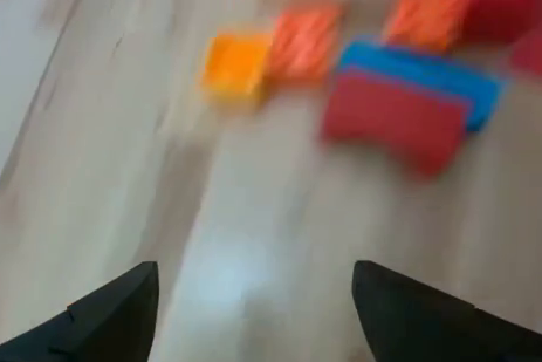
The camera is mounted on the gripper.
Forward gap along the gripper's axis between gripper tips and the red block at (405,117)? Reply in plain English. Projected onto the approach axis, the distance from the fingertips to the red block at (405,117) comes to 3.0 inches.
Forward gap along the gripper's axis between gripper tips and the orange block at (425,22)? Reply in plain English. Projected onto the approach axis, the distance from the fingertips to the orange block at (425,22) comes to 4.4 inches.
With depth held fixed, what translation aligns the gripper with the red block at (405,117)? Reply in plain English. In the plane at right angles to the fingers, the tool must move to align with the red block at (405,117) by 2.9 inches right and 1.5 inches up.
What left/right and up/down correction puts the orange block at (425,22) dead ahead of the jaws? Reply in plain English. Getting the TCP in line with the orange block at (425,22) takes 3.6 inches right and 3.2 inches up.
